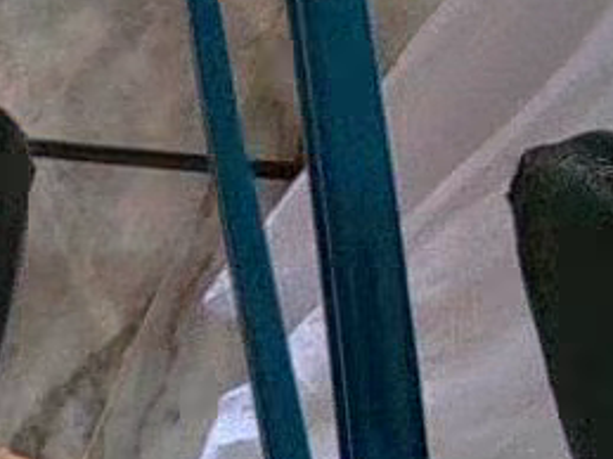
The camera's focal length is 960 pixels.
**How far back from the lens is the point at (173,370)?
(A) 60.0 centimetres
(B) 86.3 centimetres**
B

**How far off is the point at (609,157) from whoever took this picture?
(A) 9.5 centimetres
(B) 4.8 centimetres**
A

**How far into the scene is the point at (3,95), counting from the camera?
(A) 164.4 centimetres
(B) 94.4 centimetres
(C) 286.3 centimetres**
B

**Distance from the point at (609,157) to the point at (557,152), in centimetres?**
0.6 centimetres.

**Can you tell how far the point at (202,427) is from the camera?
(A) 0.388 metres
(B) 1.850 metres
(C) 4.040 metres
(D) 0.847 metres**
D

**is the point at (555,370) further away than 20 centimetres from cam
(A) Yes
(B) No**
B

